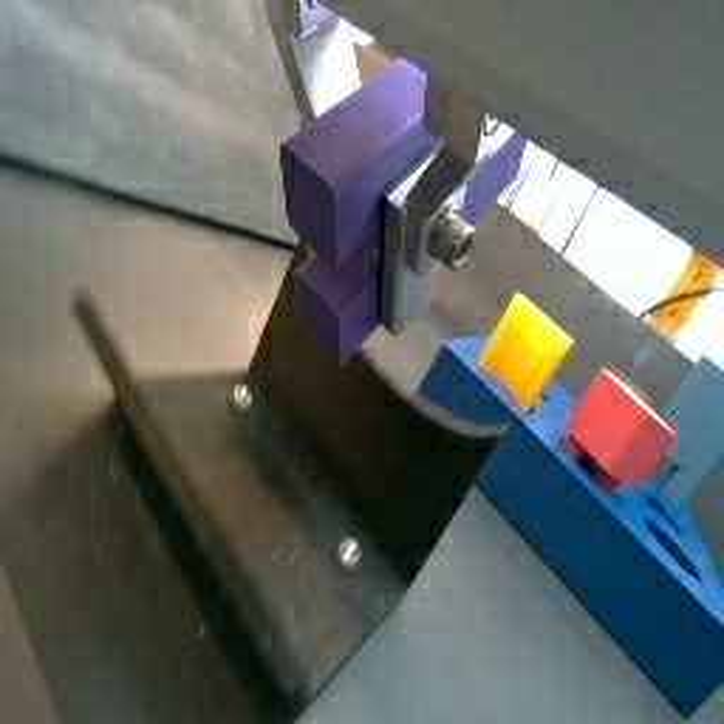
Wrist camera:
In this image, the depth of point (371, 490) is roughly 20.3 centimetres.
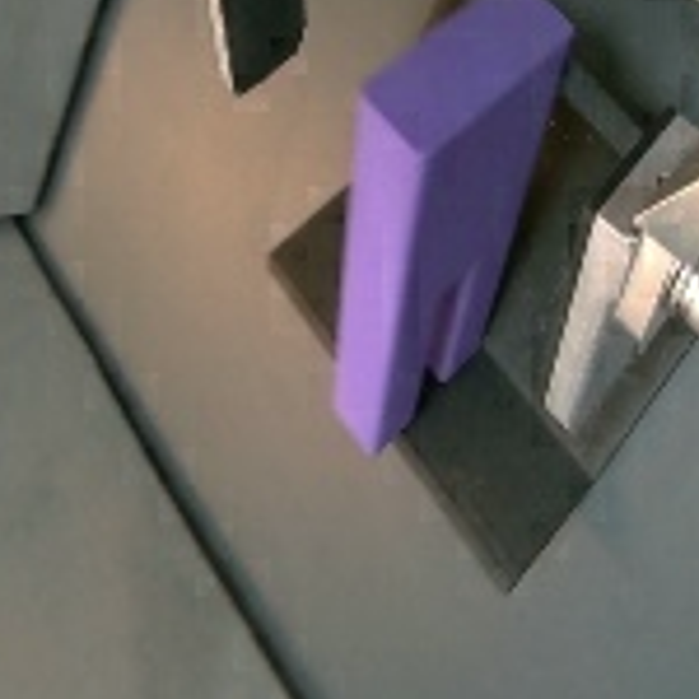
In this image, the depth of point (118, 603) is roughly 33.0 centimetres.
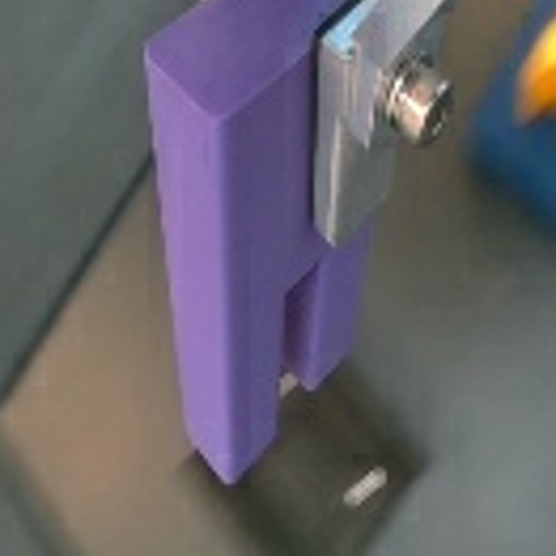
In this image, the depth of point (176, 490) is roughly 48.9 centimetres.
